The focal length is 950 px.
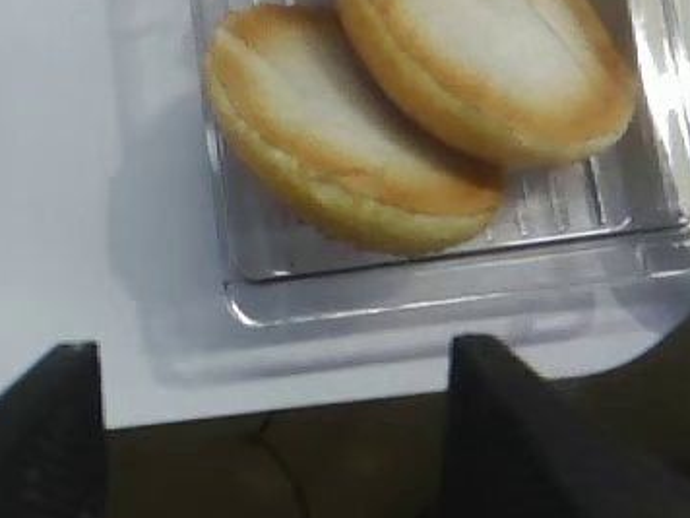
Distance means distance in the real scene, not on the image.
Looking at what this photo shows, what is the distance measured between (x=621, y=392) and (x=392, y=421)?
10.01 inches

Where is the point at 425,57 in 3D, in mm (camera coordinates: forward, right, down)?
(243, 20, -51)

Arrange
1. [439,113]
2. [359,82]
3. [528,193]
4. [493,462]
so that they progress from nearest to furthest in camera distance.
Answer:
1. [493,462]
2. [439,113]
3. [359,82]
4. [528,193]

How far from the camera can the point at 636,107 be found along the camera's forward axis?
0.29 m

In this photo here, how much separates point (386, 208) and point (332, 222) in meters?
0.01

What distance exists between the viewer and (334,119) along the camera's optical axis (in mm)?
253

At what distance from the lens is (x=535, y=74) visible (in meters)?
0.26

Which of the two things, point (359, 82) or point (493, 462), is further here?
point (359, 82)

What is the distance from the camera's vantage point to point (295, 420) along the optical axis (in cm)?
109.5

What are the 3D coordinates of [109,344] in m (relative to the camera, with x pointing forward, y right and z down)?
(0.309, -0.078, 0.028)

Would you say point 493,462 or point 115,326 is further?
point 115,326

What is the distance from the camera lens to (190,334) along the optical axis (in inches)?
12.20

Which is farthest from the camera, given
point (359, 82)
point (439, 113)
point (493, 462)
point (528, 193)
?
point (528, 193)

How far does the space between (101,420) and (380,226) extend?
131 millimetres

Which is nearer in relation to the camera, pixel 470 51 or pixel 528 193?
pixel 470 51

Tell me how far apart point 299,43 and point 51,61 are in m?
0.10

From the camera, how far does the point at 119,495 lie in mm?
1088

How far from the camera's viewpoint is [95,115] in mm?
320

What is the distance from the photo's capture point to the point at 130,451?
1093mm

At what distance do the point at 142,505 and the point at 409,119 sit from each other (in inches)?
35.97

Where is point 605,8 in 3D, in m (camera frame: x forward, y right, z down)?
(0.316, 0.084, -0.082)

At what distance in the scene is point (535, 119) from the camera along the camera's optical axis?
0.25 metres

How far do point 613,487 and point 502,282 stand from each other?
19.4 centimetres
